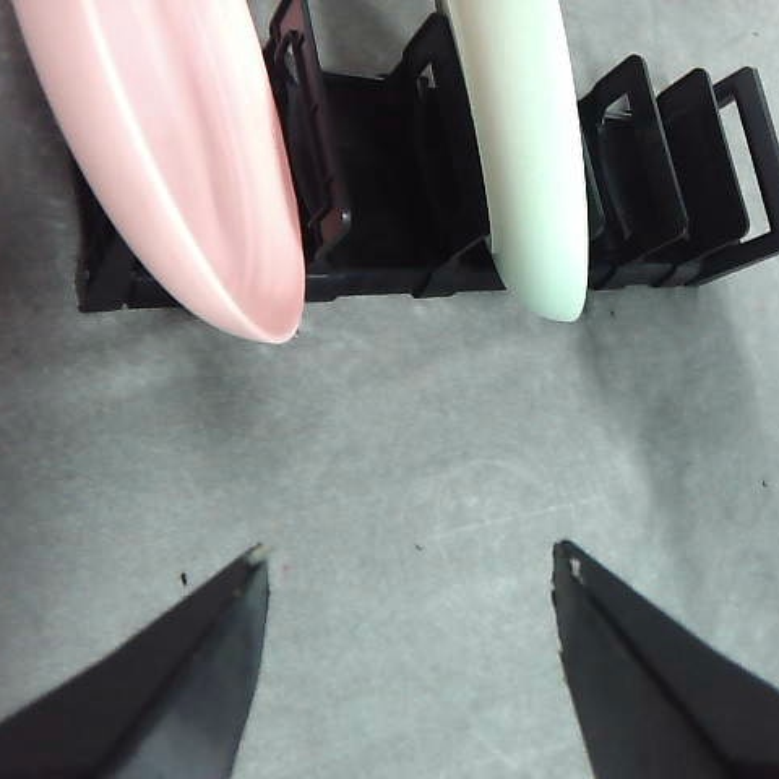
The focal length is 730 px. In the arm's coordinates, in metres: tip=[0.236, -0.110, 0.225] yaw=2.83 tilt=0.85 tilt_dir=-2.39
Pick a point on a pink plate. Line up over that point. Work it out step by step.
Pink plate: at (182, 64)
Spot straight below the gripper: (165, 627)
Gap right in the image ≈ -0.032 m, after correcting for the viewing angle (in raw pixels, the point is right of the landing spot)
Gap up in the image ≈ 0.201 m
Image right, in the arm's axes = (cos(yaw), sin(yaw)) = (cos(2.83), sin(2.83)) = (-0.952, 0.307)
Image up, in the arm's axes = (-sin(yaw), cos(yaw)) = (-0.307, -0.952)
Move = gap right · image right + gap up · image up = -0.032 · (-0.952, 0.307) + 0.201 · (-0.307, -0.952) = (-0.031, -0.201) m
Goal = tip + move = (0.236, -0.110) + (-0.031, -0.201) = (0.205, -0.311) m
Distance to move = √((-0.031)² + (-0.201)²) = 0.203 m
Already lined up (within 0.02 m)? 0.203 ≥ 0.02, so no
